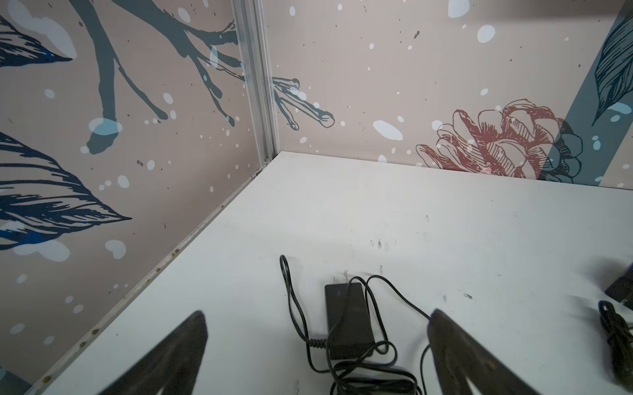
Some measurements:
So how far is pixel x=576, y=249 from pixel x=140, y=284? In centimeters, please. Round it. I'd say 55 centimeters.
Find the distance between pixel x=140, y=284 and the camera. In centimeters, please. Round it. It's roughly 30 centimeters from the lens.
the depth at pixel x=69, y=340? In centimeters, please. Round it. Its depth is about 24 centimeters.
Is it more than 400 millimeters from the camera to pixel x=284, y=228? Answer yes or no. No.
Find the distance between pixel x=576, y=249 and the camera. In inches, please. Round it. Around 10 inches.
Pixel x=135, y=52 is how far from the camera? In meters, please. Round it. 0.26 meters, roughly.
